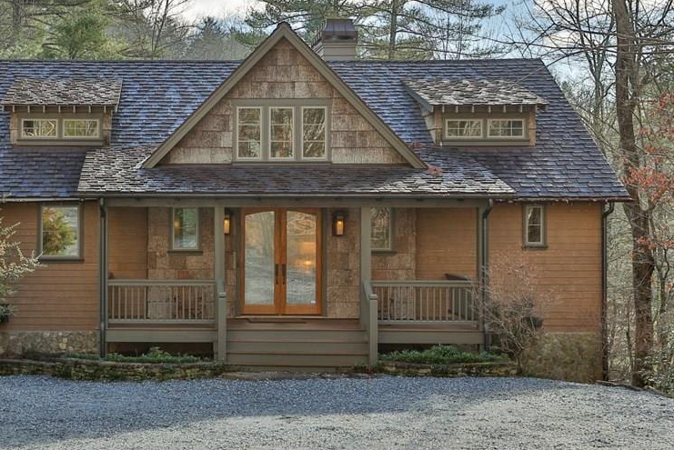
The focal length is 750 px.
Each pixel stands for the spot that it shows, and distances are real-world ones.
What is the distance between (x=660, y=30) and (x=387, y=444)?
8.18m

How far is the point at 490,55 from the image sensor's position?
30.6 metres

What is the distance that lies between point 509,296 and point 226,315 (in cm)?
534

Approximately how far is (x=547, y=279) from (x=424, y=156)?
3554 mm

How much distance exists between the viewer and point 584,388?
41.0 feet

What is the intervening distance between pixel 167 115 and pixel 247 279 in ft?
14.8

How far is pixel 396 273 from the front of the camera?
15.6 m

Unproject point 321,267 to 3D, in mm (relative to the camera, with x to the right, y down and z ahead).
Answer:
(-324, 878, 15406)

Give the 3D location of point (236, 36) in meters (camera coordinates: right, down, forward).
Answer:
(-3.96, -7.39, 29.04)

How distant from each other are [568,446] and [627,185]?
1120 cm

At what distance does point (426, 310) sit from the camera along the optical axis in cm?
1542

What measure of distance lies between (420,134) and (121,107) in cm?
690

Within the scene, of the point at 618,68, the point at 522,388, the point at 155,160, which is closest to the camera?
the point at 522,388

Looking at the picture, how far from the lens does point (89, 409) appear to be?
33.9ft

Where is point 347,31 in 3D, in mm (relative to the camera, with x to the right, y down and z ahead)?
(284, -5130, 19760)

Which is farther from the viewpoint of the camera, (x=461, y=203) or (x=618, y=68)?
(x=618, y=68)

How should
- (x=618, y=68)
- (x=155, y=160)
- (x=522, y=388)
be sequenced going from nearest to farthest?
(x=522, y=388), (x=155, y=160), (x=618, y=68)

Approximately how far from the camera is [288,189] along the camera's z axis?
13859 mm

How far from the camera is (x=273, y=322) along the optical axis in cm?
1487

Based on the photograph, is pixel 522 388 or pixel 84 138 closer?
pixel 522 388

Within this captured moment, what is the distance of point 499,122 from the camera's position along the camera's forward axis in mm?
16850

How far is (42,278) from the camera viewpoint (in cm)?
1461

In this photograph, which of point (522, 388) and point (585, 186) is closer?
point (522, 388)
